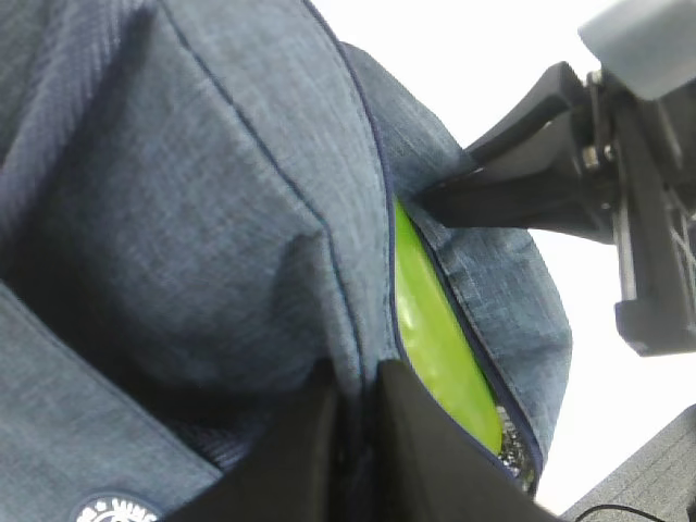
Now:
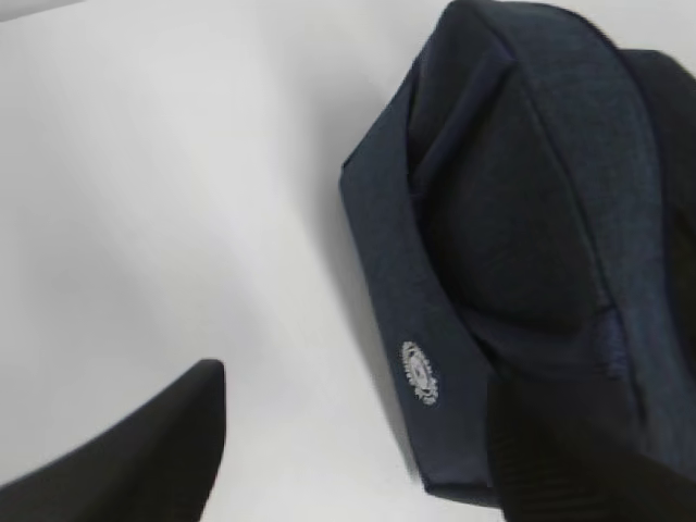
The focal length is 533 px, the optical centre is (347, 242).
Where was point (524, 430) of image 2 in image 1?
on the gripper
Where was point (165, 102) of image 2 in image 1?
out of view
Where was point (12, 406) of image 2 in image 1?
out of view
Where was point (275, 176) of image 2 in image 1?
out of view
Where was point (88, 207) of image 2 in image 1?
out of view
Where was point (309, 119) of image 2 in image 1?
out of view
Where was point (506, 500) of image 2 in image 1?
on the gripper
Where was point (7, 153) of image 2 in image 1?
out of view
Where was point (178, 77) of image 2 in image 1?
out of view
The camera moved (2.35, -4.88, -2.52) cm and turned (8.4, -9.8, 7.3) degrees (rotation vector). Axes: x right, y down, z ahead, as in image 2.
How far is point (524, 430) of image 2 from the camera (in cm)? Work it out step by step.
In image 1: it moves with the camera, so can't triangulate
Depth: about 9.9 cm
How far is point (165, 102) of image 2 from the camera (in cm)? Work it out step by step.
In image 1: out of view, so can't triangulate
Depth: about 39.8 cm
